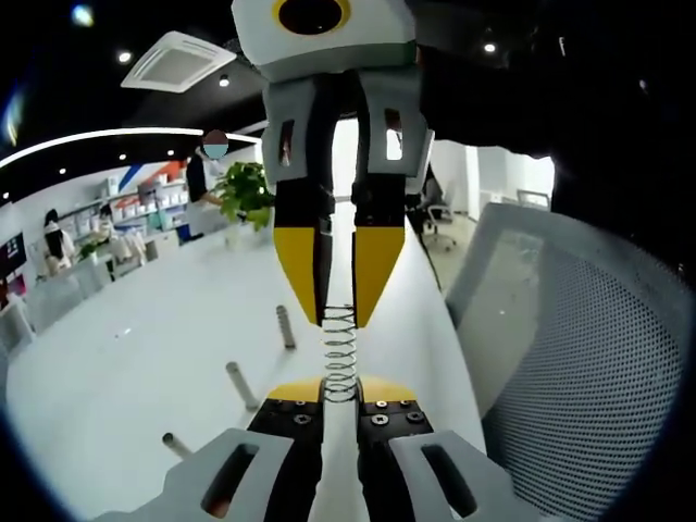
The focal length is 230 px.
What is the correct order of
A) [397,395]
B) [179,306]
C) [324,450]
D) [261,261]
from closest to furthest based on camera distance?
[397,395], [324,450], [179,306], [261,261]

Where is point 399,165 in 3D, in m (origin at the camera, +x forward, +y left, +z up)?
(0.090, -0.023, 0.044)

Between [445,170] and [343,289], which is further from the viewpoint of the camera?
[445,170]

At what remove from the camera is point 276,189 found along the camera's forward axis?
0.329 feet

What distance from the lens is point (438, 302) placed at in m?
0.334

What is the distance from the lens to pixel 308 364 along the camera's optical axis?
24.1cm

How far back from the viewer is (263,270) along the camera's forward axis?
21.74 inches

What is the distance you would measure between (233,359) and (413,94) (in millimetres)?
311

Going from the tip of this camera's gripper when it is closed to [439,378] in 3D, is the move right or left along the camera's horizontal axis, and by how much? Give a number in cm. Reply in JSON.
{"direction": "right", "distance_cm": 9.0}

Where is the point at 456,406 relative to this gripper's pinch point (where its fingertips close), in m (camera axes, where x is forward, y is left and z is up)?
(0.049, -0.096, -0.064)

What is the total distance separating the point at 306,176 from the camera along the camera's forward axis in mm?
98

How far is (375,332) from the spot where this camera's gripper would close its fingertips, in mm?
176

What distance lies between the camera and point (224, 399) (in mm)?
188

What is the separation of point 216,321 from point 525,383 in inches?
16.69

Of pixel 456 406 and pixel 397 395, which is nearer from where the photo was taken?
pixel 397 395

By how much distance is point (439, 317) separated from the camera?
0.987 ft

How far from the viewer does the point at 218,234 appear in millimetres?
1209

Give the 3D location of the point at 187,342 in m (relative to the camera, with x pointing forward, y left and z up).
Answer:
(0.281, 0.243, -0.111)

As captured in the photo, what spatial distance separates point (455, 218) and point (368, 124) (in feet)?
15.784

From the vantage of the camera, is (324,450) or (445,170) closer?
(324,450)

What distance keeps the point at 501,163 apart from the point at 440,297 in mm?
4134

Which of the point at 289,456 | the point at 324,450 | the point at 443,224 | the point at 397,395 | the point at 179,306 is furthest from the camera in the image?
the point at 443,224

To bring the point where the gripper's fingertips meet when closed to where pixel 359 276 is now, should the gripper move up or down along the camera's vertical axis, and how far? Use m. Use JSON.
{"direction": "up", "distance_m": 0.056}

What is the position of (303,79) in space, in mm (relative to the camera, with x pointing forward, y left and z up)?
(89, 22, 100)

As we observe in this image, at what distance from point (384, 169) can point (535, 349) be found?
0.664 feet

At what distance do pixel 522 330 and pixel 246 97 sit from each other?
4.619m

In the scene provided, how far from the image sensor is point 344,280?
1.474 feet
